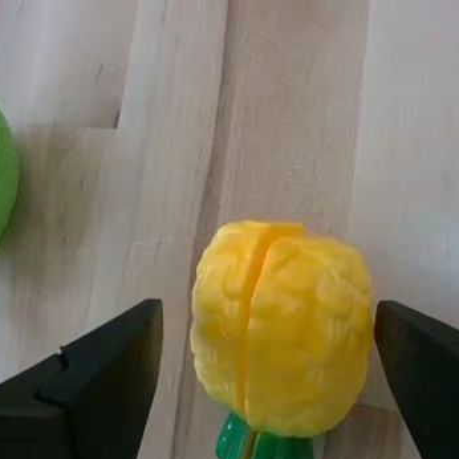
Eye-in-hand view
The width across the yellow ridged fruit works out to 4.4 centimeters.
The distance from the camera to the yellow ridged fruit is 9.9 centimeters.
